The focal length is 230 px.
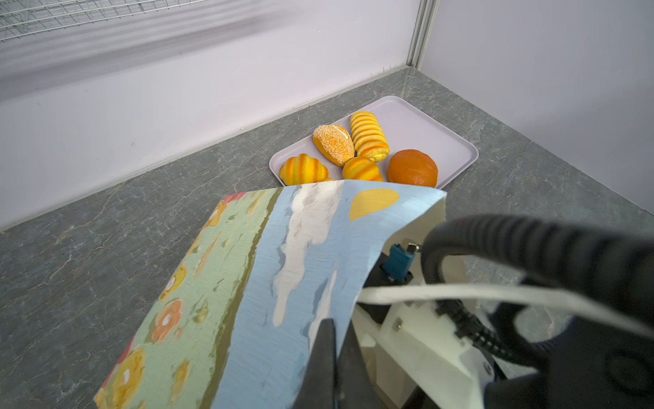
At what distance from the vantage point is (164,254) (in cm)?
38.0

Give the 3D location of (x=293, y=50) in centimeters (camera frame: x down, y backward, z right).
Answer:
(-32.6, -53.1, -8.7)

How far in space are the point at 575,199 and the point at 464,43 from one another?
1.409 ft

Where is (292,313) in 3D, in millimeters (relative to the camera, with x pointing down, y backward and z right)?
(52, -115, -20)

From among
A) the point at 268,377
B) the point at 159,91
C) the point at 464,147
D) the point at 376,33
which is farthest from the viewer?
the point at 376,33

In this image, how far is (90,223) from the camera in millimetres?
414

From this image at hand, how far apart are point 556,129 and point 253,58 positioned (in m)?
0.67

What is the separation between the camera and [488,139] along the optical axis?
528mm

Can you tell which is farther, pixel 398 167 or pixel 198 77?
pixel 198 77

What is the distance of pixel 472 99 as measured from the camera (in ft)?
2.04

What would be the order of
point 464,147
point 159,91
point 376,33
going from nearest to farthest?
point 159,91
point 464,147
point 376,33

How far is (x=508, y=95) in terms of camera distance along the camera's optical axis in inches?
21.65

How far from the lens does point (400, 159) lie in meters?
0.44

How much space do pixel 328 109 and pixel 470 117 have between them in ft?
1.18

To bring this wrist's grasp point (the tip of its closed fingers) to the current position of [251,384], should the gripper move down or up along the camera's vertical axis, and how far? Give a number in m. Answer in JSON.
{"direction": "down", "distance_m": 0.028}

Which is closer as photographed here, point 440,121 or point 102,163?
point 102,163

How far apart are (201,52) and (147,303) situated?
420 millimetres

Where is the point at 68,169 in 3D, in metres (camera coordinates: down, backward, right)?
(-0.056, -0.432, -0.495)

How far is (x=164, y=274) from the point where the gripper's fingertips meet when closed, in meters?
0.38

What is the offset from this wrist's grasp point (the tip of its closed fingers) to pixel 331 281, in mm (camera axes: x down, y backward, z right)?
(-16, -13, 1)

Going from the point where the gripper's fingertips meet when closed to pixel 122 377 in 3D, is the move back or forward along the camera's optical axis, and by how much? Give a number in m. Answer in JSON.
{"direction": "forward", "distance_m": 0.088}

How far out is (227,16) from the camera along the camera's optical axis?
0.43 m

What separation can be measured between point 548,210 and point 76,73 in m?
0.84

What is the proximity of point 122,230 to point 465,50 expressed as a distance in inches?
33.59

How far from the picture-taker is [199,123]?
51.2cm

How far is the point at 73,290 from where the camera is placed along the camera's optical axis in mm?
349
